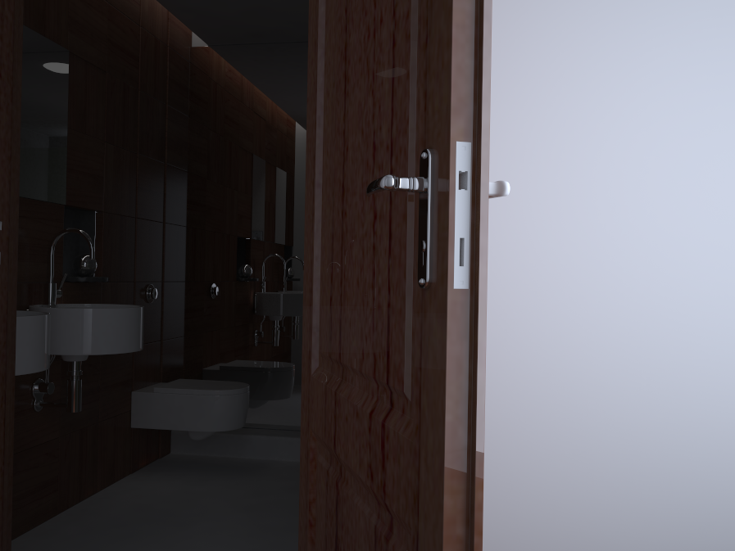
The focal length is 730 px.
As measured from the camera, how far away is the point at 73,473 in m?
3.05

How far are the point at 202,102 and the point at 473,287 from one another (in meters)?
3.78

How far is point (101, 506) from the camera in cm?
307

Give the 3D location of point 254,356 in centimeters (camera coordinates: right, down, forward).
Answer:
(-64, 46, 411)

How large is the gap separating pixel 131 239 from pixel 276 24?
1.36 m

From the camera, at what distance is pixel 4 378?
1512 mm

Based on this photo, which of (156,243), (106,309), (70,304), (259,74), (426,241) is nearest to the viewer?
(426,241)

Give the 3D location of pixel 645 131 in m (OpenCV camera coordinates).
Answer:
(0.49, -0.25, 1.29)

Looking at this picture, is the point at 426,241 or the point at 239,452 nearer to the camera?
the point at 426,241

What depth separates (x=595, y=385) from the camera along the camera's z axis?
1.30 meters

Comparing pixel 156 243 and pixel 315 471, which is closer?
pixel 315 471

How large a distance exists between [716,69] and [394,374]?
0.86 metres

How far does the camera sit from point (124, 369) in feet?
11.4

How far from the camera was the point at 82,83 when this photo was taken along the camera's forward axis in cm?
306

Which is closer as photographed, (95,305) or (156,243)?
(95,305)

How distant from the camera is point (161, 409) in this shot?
3.53 m

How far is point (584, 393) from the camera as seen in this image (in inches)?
51.2

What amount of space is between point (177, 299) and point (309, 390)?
2.97 m

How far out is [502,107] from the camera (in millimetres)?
1323

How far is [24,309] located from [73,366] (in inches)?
11.0

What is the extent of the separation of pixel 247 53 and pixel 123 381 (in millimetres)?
1961

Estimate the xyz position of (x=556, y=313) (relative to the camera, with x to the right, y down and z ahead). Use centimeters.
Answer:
(34, 7, 131)

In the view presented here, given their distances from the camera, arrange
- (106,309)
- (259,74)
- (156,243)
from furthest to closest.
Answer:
(259,74), (156,243), (106,309)
